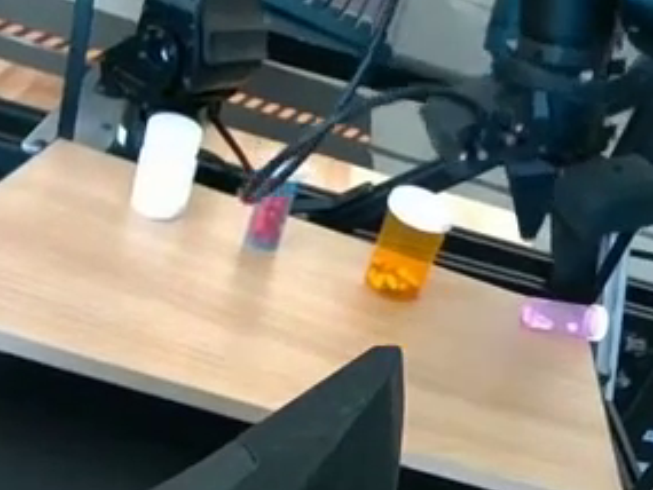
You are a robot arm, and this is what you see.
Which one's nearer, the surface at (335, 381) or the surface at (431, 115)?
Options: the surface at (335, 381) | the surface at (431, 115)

the surface at (335, 381)

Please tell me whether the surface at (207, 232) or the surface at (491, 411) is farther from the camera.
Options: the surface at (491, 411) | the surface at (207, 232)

the surface at (207, 232)

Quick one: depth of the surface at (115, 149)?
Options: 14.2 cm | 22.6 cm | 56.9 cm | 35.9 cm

56.9 cm

